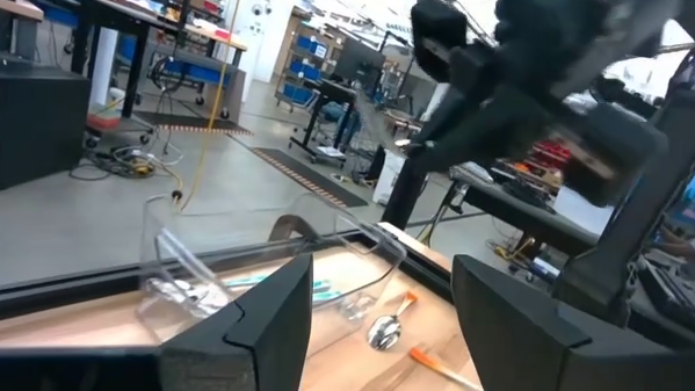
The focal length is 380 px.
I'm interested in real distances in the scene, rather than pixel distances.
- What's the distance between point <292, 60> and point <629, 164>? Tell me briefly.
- Roughly 5.70m.
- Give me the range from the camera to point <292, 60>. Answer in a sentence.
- It's 5.48m away.
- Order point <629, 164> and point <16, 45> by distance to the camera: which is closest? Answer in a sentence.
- It's point <629, 164>.
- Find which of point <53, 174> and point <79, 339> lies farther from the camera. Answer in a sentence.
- Point <53, 174> is further.
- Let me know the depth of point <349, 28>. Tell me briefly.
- About 5.38m.
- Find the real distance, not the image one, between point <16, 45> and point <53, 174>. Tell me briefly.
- 0.75m
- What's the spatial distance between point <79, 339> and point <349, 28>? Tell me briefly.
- Looks like 5.66m.
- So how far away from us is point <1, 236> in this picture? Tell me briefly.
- Looks like 1.60m.
